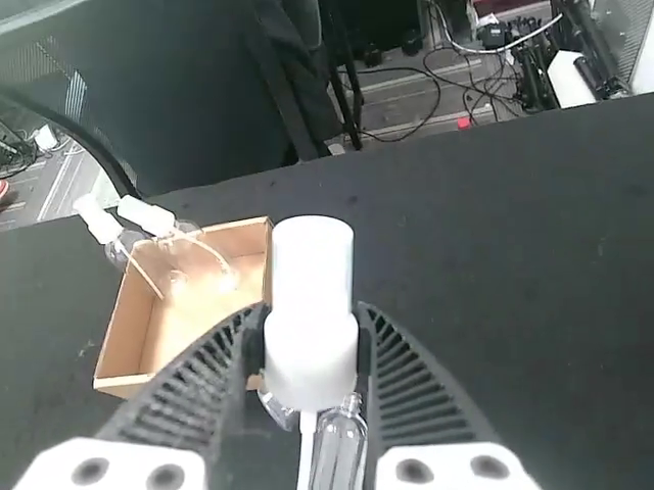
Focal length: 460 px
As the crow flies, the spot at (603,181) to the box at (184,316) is 0.41 m.
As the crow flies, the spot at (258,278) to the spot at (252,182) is 0.13 m.
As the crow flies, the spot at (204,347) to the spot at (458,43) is 1.61 m.
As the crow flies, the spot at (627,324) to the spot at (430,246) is 0.16 m.
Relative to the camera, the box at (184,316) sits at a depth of 0.47 m.
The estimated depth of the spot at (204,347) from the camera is 0.11 m.
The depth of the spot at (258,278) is 0.46 m.
